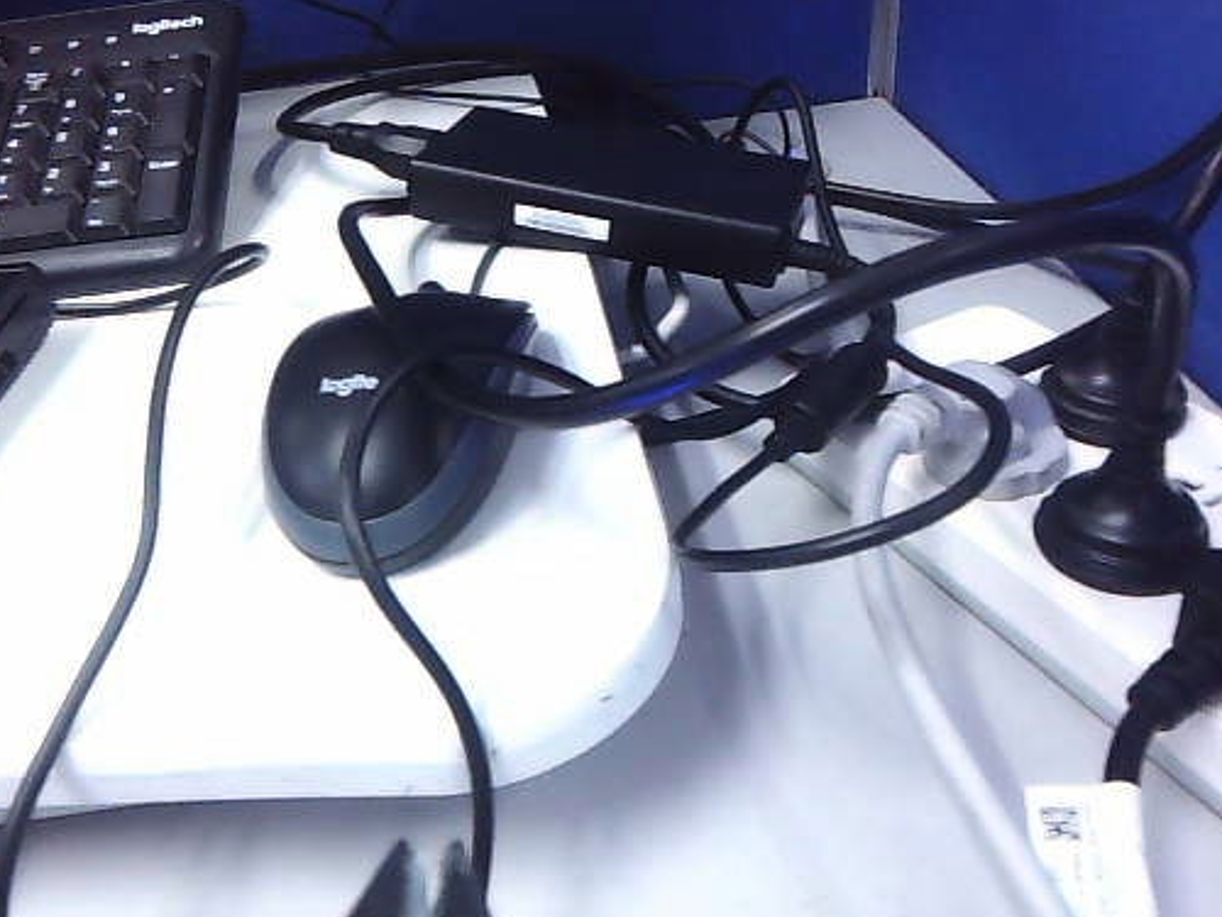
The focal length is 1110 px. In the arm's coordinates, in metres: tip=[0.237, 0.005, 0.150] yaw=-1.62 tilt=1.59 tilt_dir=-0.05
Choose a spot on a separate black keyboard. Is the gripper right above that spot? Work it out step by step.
Separate black keyboard: pixel (62, 143)
Spot straight below the gripper: below the image
Gap right in the image ≈ -0.178 m
Gap up in the image ≈ 0.347 m
Image right, in the arm's axes = (cos(yaw), sin(yaw)) = (cos(-1.62), sin(-1.62)) = (-0.049, -0.999)
Image up, in the arm's axes = (-sin(yaw), cos(yaw)) = (0.999, -0.049)
Move = gap right * image right + gap up * image up = -0.178 * (-0.049, -0.999) + 0.347 * (0.999, -0.049) = (0.355, 0.161) m
New position = tip + move = (0.237, 0.005) + (0.355, 0.161) = (0.592, 0.166) m
Length of the move = sqrt(0.355^2 + 0.161^2) = 0.390 m
Lined up (within 0.02 m)? 0.390 >= 0.02, so no
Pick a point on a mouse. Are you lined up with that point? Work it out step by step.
Mouse: pixel (431, 456)
Spot straight below the gripper: below the image
Gap right in the image ≈ -0.023 m
Gap up in the image ≈ 0.145 m
Image right, in the arm's axes = (cos(yaw), sin(yaw)) = (cos(-1.62), sin(-1.62)) = (-0.049, -0.999)
Image up, in the arm's axes = (-sin(yaw), cos(yaw)) = (0.999, -0.049)
Move = gap right * image right + gap up * image up = -0.023 * (-0.049, -0.999) + 0.145 * (0.999, -0.049) = (0.146, 0.016) m
New position = tip + move = (0.237, 0.005) + (0.146, 0.016) = (0.383, 0.021) m
Length of the move = sqrt(0.146^2 + 0.016^2) = 0.147 m
Lined up (within 0.02 m)? 0.147 >= 0.02, so no
